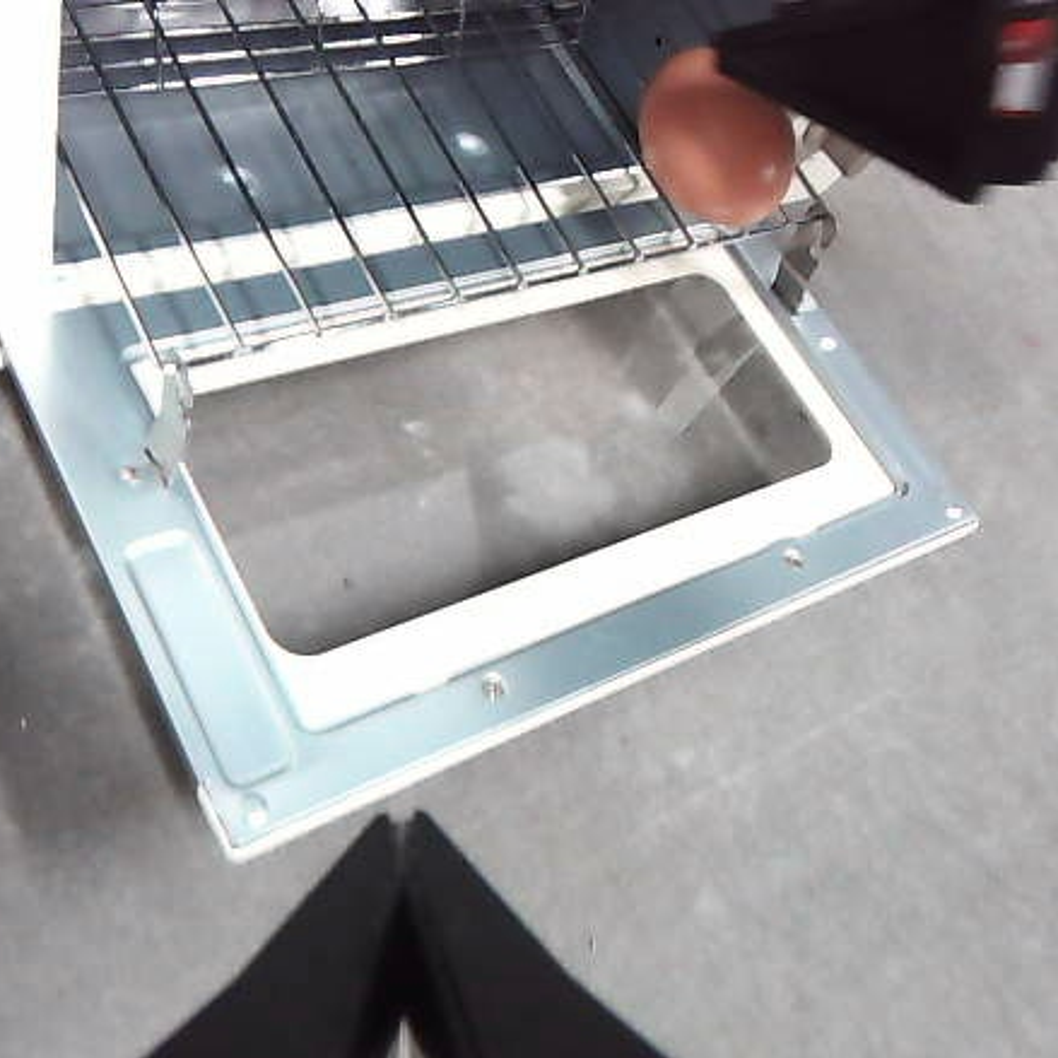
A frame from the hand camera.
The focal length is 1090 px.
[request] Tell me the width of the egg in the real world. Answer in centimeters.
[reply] 5.2
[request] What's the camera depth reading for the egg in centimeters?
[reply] 31.6
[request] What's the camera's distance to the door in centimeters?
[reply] 33.0
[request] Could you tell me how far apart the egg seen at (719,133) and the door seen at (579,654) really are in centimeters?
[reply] 15.6
